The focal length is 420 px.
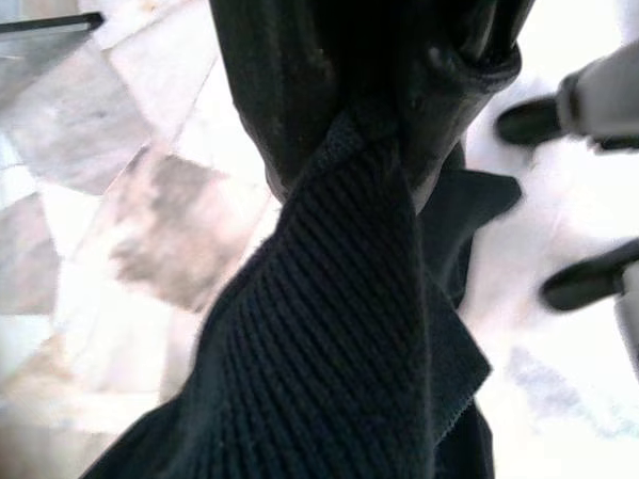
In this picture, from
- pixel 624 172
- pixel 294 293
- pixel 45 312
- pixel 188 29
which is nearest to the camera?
pixel 294 293

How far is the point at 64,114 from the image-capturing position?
0.874 meters

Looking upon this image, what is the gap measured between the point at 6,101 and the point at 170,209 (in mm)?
446

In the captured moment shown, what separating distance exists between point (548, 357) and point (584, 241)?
0.203 metres

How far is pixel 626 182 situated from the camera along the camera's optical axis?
624 millimetres

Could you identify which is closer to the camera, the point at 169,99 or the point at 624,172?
the point at 624,172

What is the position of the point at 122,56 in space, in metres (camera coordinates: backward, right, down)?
(-0.819, -0.383, -0.356)

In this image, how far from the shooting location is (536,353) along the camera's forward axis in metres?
0.705

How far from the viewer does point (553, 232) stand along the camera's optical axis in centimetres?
66.0

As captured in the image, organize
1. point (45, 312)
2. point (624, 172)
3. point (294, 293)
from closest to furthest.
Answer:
point (294, 293) < point (624, 172) < point (45, 312)

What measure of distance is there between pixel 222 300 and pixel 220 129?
30.59 inches

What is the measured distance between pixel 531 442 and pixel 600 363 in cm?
18.9

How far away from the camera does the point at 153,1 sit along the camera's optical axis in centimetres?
78.7

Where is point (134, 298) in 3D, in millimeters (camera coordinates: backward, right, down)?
(-905, -396, 126)

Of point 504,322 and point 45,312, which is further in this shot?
point 45,312

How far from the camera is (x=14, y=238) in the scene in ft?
3.155

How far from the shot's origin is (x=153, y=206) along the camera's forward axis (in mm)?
854

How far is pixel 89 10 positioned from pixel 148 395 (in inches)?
31.79

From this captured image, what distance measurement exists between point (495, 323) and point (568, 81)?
44.8 centimetres

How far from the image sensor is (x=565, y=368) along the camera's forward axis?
695 millimetres

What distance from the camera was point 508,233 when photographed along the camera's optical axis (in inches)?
26.69

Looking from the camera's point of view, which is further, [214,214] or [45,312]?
[45,312]

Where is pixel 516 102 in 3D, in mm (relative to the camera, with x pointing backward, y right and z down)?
(-647, 302, -210)
